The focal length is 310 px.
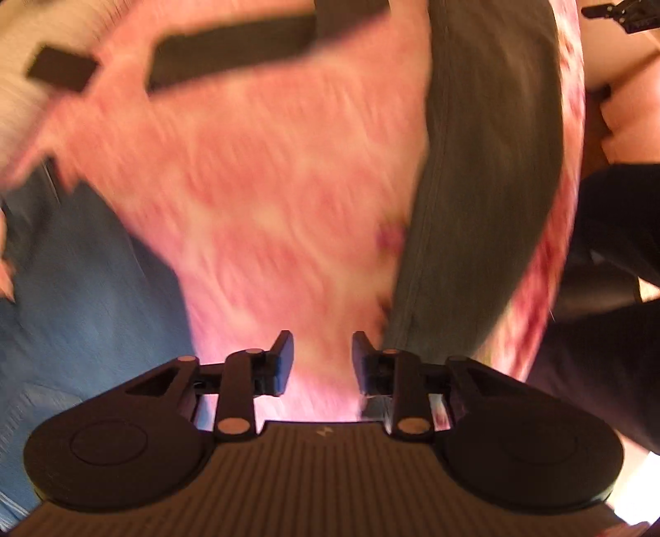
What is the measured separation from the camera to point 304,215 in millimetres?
279

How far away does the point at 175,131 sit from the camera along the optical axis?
296 millimetres

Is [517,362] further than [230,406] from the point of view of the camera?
Yes

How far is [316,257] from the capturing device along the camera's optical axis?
0.896 ft

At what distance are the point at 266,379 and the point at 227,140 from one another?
273mm

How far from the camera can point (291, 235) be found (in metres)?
0.277

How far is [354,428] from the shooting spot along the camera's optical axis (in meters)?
0.062

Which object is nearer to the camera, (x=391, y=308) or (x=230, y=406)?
(x=230, y=406)

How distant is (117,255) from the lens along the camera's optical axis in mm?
219

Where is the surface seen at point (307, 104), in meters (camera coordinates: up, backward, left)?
(0.176, -0.292, 0.025)

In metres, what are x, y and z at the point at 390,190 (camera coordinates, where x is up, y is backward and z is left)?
(0.076, -0.278, -0.055)

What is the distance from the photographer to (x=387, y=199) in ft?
0.910

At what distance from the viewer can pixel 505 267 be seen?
26.4cm

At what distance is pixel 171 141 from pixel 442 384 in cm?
35.0

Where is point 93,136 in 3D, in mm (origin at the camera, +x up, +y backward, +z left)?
(189, -305, 334)

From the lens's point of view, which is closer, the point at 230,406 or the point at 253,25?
the point at 230,406

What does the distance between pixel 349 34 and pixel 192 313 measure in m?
0.371

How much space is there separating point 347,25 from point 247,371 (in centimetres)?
41.1

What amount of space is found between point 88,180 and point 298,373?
1.172 ft

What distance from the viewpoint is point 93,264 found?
0.666ft

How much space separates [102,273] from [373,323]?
24.0cm
